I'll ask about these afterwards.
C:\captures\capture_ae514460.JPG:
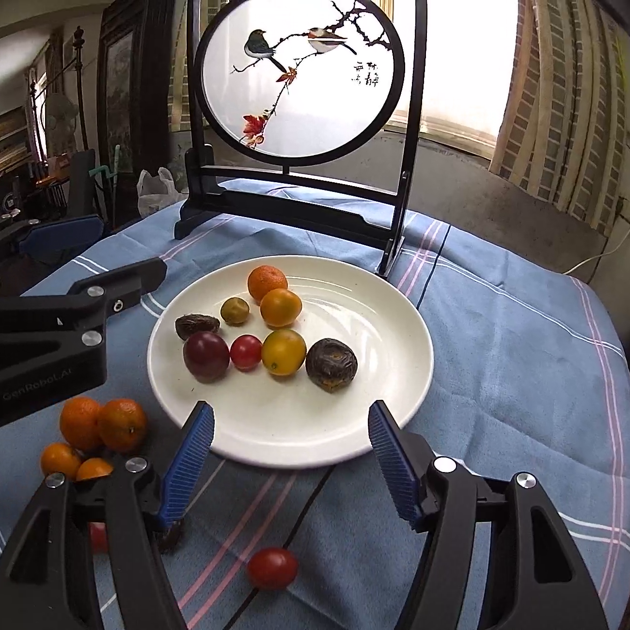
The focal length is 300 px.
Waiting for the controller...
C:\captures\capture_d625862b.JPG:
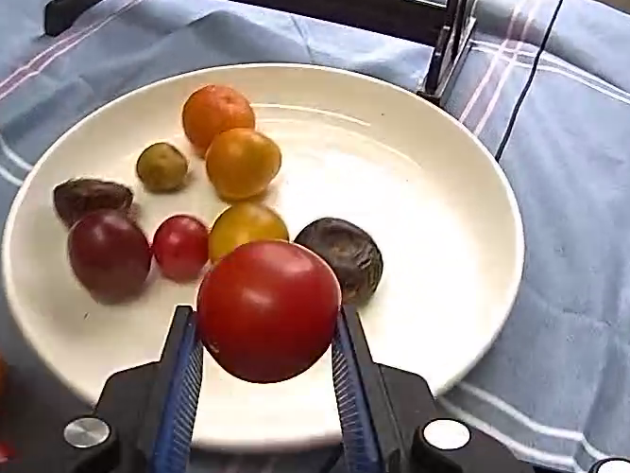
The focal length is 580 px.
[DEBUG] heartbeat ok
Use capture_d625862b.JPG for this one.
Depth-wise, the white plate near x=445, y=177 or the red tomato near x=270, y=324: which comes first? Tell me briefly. The red tomato is the nearer one.
